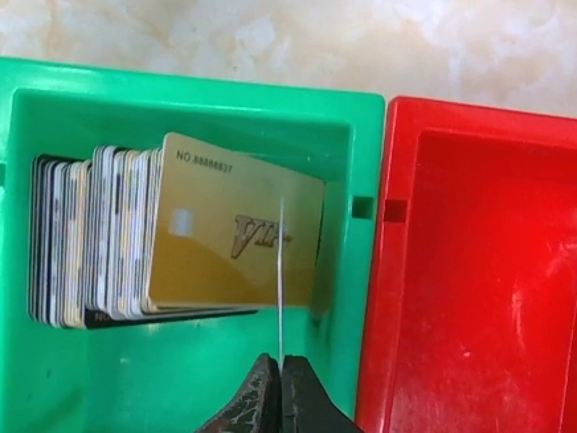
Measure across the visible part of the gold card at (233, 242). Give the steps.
Real size ~ 5.4 cm
Edges: (225, 305), (246, 155)
Size in pixels = sqrt((246 - 225)**2 + (305 - 155)**2) = 151 px
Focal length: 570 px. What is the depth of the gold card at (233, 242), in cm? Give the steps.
Depth = focal length * real size / size in pixels = 570 * 5.4 / 151 = 20.4 cm
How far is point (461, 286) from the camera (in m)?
0.256
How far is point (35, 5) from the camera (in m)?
0.239
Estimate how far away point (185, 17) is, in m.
0.242
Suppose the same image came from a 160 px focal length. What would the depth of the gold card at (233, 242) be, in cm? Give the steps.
Depth = focal length * real size / size in pixels = 160 * 5.4 / 151 = 5.7 cm
